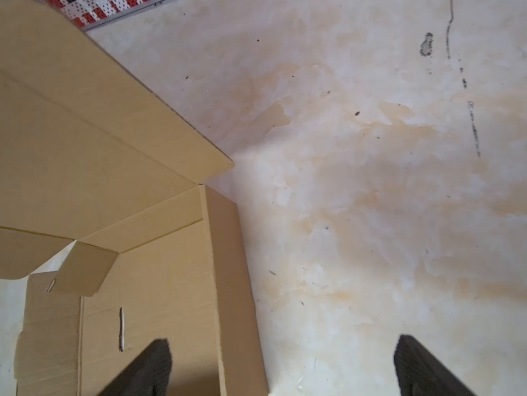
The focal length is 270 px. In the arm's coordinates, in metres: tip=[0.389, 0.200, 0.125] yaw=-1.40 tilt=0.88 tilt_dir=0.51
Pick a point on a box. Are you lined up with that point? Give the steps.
Box: at (47, 156)
Going straight down, the gripper lands at: (334, 332)
Error right in the image: about -0.122 m
Error up in the image: about 0.086 m
Image right, in the arm's axes = (cos(yaw), sin(yaw)) = (cos(-1.40), sin(-1.40)) = (0.170, -0.985)
Image up, in the arm's axes = (-sin(yaw), cos(yaw)) = (0.985, 0.170)
Move = error right * image right + error up * image up = -0.122 * (0.170, -0.985) + 0.086 * (0.985, 0.170) = (0.064, 0.135) m
New position = tip + move = (0.389, 0.200) + (0.064, 0.135) = (0.453, 0.335) m
Length of the move = sqrt(0.064^2 + 0.135^2) = 0.149 m
Lined up (within 0.02 m)? 0.149 >= 0.02, so no
